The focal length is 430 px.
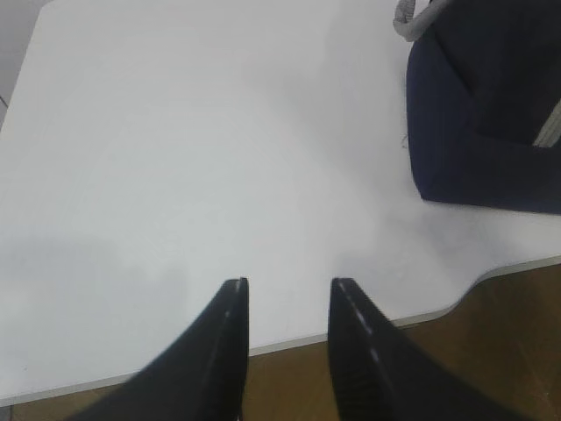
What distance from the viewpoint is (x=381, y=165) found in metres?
0.41

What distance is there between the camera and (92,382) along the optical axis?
0.978 ft

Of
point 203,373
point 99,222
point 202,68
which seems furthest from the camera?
point 202,68

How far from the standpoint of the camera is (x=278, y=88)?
0.47 metres

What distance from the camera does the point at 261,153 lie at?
41.8 centimetres

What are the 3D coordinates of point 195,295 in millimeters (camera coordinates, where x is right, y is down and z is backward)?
(-66, 76, -334)

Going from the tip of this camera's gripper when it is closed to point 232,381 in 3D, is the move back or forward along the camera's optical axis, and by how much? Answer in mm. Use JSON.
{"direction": "back", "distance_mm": 27}

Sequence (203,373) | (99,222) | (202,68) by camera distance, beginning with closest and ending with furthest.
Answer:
(203,373) < (99,222) < (202,68)

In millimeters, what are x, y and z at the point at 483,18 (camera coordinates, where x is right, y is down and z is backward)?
(124, -109, -267)

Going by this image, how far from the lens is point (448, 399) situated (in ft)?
0.22

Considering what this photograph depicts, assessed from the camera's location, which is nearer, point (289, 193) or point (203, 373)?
point (203, 373)

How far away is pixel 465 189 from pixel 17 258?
36.6 centimetres

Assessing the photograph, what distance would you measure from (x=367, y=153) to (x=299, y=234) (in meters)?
0.11

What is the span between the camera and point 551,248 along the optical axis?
1.142 ft

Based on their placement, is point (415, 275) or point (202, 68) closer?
point (415, 275)

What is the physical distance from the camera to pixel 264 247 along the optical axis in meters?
0.36

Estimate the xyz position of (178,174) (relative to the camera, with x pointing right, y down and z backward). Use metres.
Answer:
(-0.096, -0.020, -0.406)

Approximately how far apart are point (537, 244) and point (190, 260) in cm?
28.1

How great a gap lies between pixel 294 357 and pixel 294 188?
145 mm

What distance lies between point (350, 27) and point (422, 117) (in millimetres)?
236

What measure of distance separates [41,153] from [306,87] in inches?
10.97

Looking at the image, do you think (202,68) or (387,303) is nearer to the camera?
(387,303)

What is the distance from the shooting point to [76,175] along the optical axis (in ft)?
1.34

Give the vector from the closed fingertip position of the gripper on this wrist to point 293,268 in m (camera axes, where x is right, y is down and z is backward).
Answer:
(0.007, 0.023, -0.224)

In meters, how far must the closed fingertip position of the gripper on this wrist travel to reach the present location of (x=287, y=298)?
0.21

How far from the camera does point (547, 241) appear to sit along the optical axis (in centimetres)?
35.2

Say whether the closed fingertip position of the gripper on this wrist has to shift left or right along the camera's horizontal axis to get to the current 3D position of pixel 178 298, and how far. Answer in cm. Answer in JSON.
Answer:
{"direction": "left", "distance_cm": 8.1}
